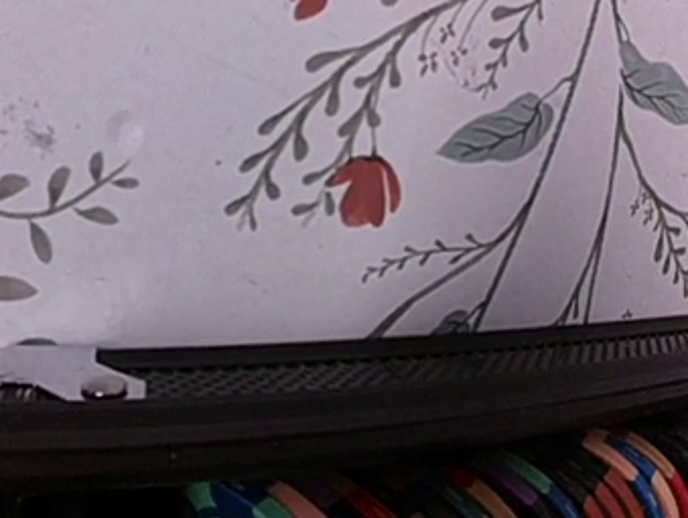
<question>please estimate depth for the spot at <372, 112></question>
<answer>10.4 cm</answer>
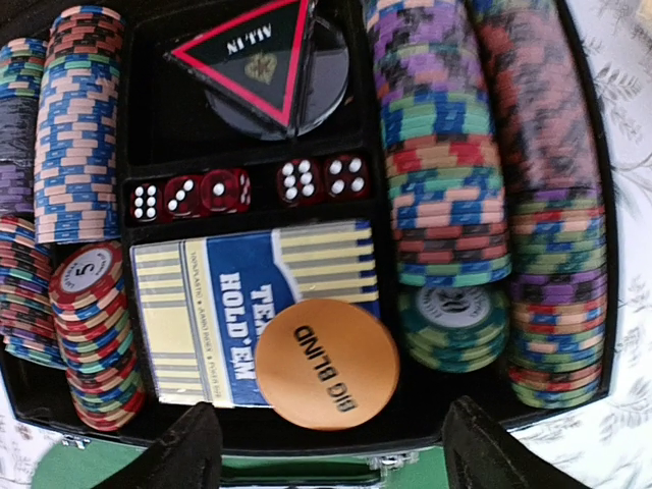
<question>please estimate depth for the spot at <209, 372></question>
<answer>11.8 cm</answer>
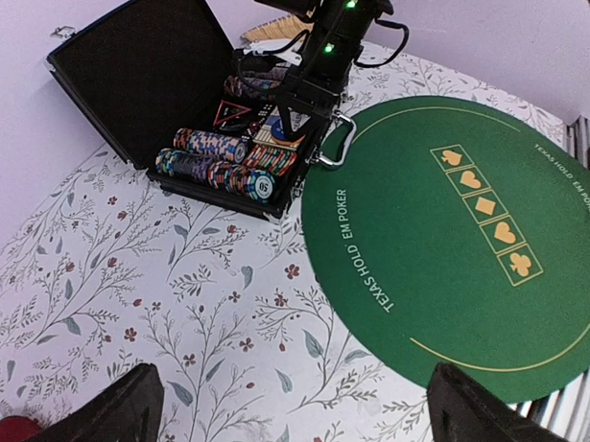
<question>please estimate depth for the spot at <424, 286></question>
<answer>32.7 cm</answer>
